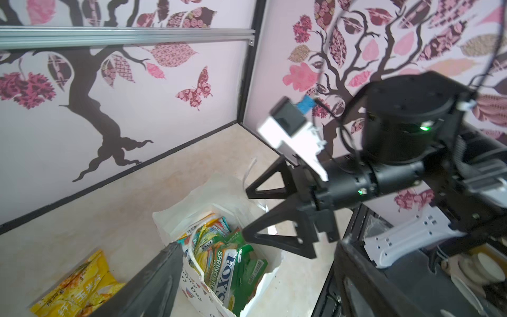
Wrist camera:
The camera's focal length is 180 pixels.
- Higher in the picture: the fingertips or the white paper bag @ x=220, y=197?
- the white paper bag @ x=220, y=197
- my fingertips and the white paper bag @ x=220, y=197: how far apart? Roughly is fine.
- 0.37 meters
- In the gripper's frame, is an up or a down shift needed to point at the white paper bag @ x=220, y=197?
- down
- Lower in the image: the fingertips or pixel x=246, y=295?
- pixel x=246, y=295
